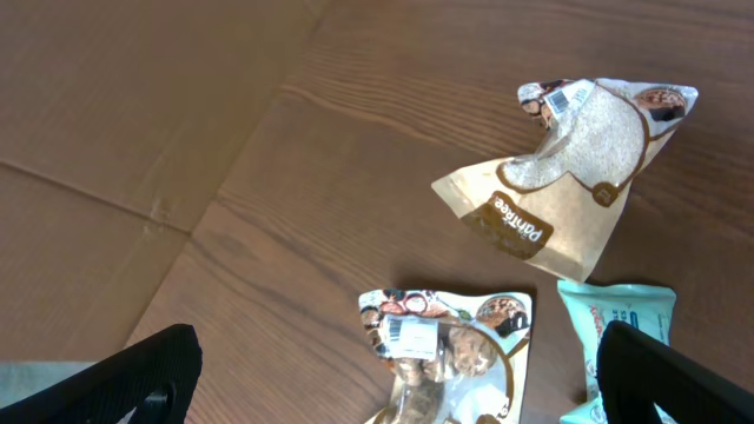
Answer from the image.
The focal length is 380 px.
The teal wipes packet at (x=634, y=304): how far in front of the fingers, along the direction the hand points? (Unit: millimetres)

163 millimetres.

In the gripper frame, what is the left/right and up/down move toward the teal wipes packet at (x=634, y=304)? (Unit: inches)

Right: 7.8 inches; down: 4.8 inches.

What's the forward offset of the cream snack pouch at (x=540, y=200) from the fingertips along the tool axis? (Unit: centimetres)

25.7 centimetres.

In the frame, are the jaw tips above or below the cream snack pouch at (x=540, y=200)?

Below.

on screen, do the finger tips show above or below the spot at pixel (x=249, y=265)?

Below.

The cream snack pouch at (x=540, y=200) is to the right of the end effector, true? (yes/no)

Yes.

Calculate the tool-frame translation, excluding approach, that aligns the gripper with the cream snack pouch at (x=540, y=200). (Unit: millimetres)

Right: 151 millimetres; down: 75 millimetres.

